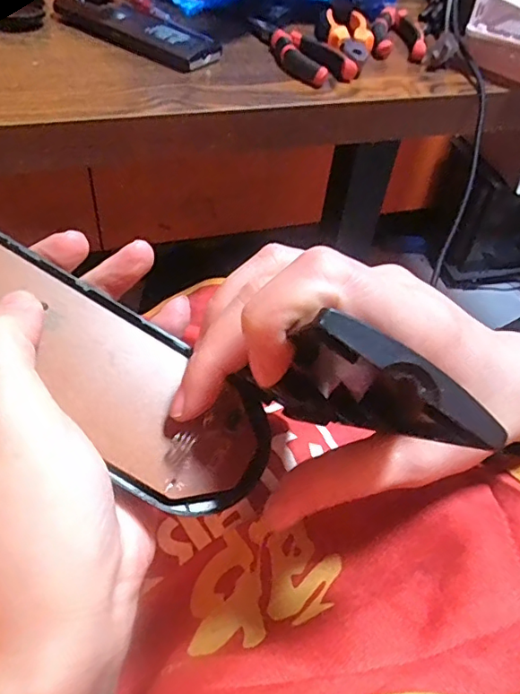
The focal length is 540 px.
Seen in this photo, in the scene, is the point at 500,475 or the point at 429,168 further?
the point at 429,168

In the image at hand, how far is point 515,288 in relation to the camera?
142.6cm

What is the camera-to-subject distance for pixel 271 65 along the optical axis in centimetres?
50.6

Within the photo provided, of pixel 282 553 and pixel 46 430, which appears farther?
pixel 282 553

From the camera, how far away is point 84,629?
5.52 inches

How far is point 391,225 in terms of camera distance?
1400 millimetres

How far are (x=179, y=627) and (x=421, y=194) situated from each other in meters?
1.27

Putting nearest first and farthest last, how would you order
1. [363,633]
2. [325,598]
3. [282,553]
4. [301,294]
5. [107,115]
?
[301,294] < [363,633] < [325,598] < [282,553] < [107,115]

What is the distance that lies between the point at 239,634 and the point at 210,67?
0.47 m

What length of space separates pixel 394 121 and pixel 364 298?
47.10 inches

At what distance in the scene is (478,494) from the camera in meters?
0.21

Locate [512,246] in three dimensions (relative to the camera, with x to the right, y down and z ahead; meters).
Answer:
(0.633, -0.253, 1.344)

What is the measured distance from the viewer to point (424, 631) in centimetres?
14.7

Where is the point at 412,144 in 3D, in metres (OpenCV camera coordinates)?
(0.349, -0.462, 1.224)

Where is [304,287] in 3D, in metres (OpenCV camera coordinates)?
(0.011, -0.015, 0.131)

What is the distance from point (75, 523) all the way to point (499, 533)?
13.3cm

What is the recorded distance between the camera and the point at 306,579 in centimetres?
19.5

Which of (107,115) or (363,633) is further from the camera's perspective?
(107,115)

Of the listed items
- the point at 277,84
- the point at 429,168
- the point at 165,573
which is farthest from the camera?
the point at 429,168

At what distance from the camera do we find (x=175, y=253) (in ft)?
4.51

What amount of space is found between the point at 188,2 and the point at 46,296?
455 millimetres

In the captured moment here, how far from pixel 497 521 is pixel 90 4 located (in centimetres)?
58.4

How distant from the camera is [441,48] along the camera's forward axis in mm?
518
